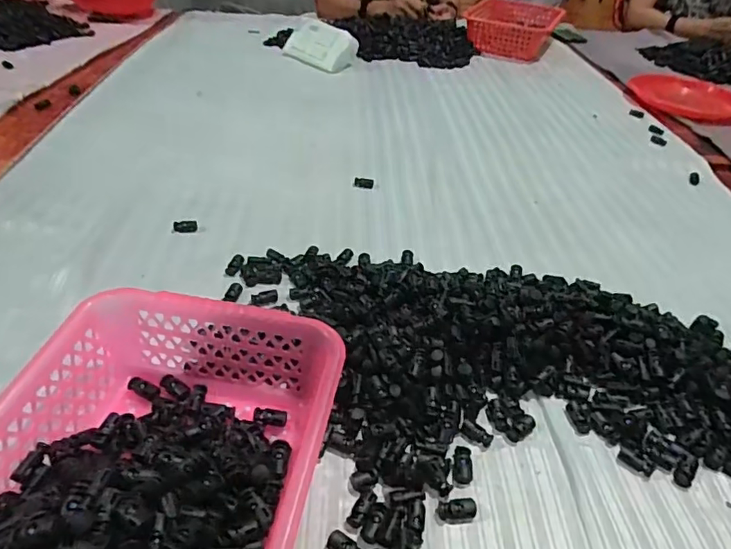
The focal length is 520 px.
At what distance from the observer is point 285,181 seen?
2.388ft

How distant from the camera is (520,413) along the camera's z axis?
1.468 ft

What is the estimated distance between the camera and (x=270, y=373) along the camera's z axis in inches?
17.38

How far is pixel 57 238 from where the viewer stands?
0.60 m

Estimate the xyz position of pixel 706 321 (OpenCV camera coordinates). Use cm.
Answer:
(34.2, 4.7, 52.2)

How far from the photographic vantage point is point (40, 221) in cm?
63.8

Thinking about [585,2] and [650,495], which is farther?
[585,2]

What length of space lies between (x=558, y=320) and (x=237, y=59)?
96.0 centimetres

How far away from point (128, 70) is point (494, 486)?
1.06 meters

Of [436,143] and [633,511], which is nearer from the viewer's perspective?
[633,511]

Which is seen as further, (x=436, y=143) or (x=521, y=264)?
(x=436, y=143)

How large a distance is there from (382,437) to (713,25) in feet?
4.99

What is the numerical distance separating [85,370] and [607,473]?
419 millimetres

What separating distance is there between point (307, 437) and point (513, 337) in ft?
0.77

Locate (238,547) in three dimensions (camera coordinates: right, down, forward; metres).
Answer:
(-0.076, 0.163, 0.311)

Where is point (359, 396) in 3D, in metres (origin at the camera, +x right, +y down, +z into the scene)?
(-0.005, 0.102, 0.433)

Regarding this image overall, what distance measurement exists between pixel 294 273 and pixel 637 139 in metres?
0.68

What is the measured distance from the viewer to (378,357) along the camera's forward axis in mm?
454

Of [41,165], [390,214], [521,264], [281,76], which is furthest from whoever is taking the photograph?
[281,76]

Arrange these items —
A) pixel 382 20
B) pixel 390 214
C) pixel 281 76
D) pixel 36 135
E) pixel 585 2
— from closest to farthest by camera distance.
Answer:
pixel 390 214 → pixel 36 135 → pixel 281 76 → pixel 382 20 → pixel 585 2

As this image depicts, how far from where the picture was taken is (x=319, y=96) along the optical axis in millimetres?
1000

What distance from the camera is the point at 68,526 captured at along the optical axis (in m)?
0.29

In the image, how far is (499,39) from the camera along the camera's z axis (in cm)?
124.8
